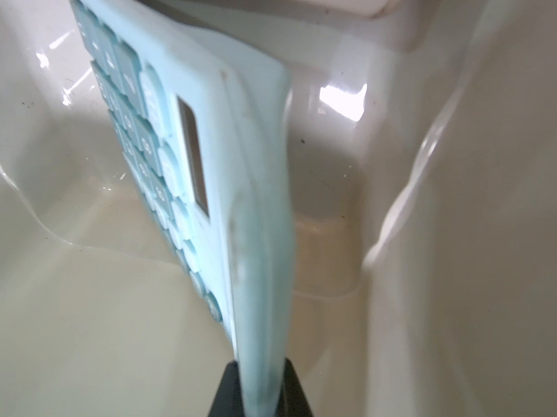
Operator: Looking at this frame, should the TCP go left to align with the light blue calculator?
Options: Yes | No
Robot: Yes
